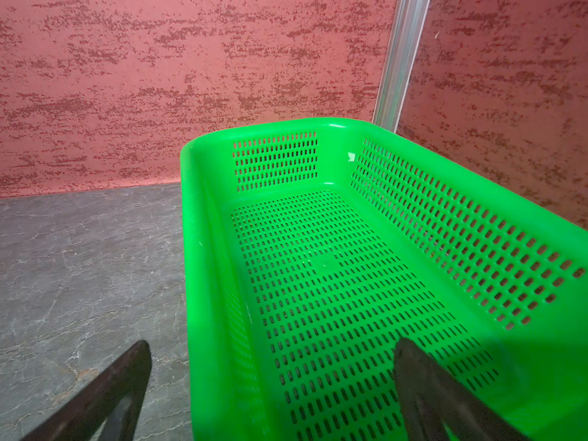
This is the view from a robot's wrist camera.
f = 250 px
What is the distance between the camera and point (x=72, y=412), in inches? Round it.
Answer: ~2 in
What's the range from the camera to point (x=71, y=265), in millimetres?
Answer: ~266 mm
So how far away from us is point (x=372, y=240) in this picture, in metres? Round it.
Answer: ~0.31 m
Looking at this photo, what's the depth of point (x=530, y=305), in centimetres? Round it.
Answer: ~20 cm
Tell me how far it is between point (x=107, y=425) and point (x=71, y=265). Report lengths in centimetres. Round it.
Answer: ~28 cm
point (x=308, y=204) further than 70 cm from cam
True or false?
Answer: False
